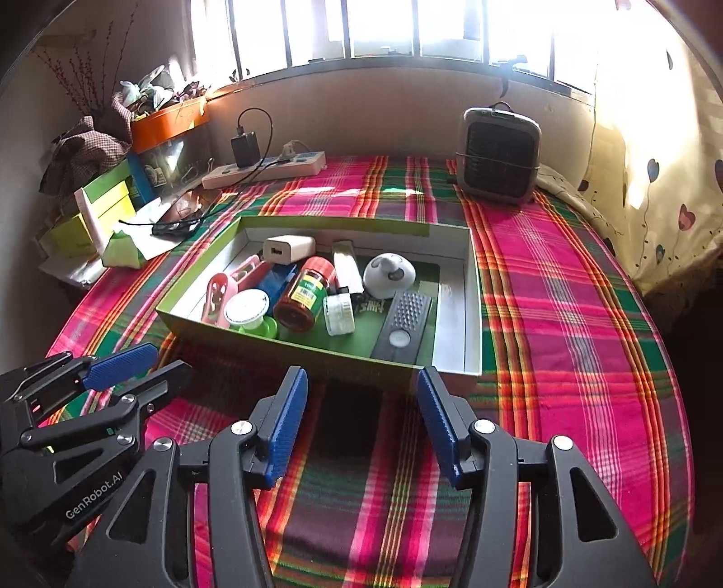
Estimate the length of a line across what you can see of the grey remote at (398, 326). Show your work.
Real span: about 2.5 cm
Edge pixels: (384, 322), (422, 334)
Span in the image = sqrt((422 - 384)^2 + (334 - 322)^2) = 40 px
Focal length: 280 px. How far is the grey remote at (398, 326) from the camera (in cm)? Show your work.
Depth = focal length * real span / span in the image = 280 * 2.5 / 40 = 17.5 cm
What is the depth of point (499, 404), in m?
0.15
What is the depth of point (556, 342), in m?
0.18
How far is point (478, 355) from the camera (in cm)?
14.4
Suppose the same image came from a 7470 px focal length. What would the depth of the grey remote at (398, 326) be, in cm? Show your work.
Depth = focal length * real span / span in the image = 7470 * 2.5 / 40 = 466.9 cm
